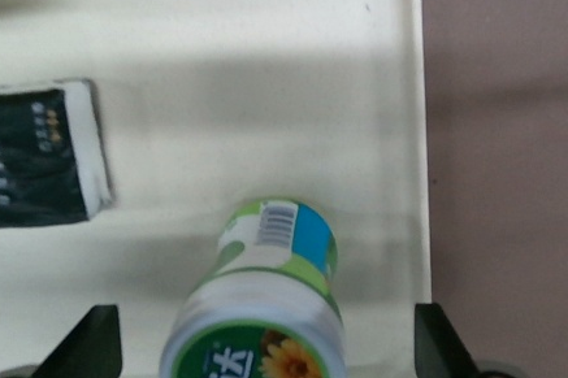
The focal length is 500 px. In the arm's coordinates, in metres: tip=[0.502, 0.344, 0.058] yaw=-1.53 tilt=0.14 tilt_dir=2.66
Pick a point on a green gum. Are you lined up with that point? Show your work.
Green gum: at (260, 343)
Where the gripper would land: (271, 309)
Gap right in the image ≈ -0.001 m
Gap up in the image ≈ 0.000 m
Image right, in the arm's axes = (cos(yaw), sin(yaw)) = (cos(-1.53), sin(-1.53)) = (0.041, -0.999)
Image up, in the arm's axes = (-sin(yaw), cos(yaw)) = (0.999, 0.041)
Move = gap right · image right + gap up · image up = -0.001 · (0.041, -0.999) + 0.000 · (0.999, 0.041) = (0.000, 0.001) m
Goal = tip + move = (0.502, 0.344) + (0.000, 0.001) = (0.502, 0.345) m
Length of the move = √(0.000² + 0.001²) = 0.001 m
Lined up (within 0.02 m)? 0.001 < 0.02, so yes
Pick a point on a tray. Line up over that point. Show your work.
Tray: at (390, 20)
Where the gripper would land: (271, 309)
Gap right in the image ≈ 0.040 m
Gap up in the image ≈ 0.084 m
Image right, in the arm's axes = (cos(yaw), sin(yaw)) = (cos(-1.53), sin(-1.53)) = (0.041, -0.999)
Image up, in the arm's axes = (-sin(yaw), cos(yaw)) = (0.999, 0.041)
Move = gap right · image right + gap up · image up = 0.040 · (0.041, -0.999) + 0.084 · (0.999, 0.041) = (0.086, -0.037) m
Goal = tip + move = (0.502, 0.344) + (0.086, -0.037) = (0.588, 0.307) m
Length of the move = √(0.086² + (-0.037)²) = 0.094 m
Lined up already (within 0.02 m)? 0.094 ≥ 0.02, so no
